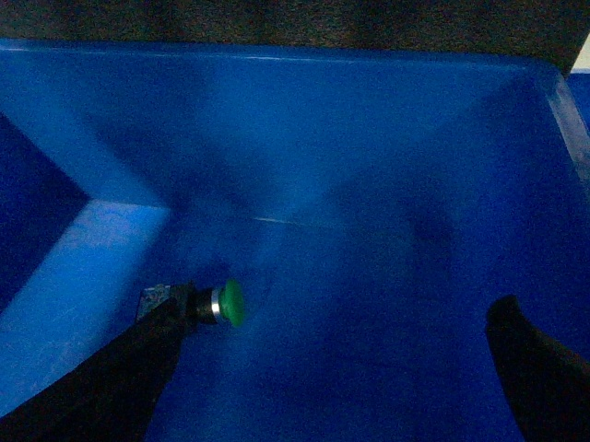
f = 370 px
Need to know if the surface at (55, 298) is further from the camera than the green button at pixel (217, 302).
yes
40 cm — is the surface at (212, 426) closer than that to the camera?
yes
Camera-to-surface at (115, 313) range? [cm]
Approximately 32.0 cm.
farther from camera: the surface at (198, 421) or the surface at (50, 233)?
I think the surface at (50, 233).
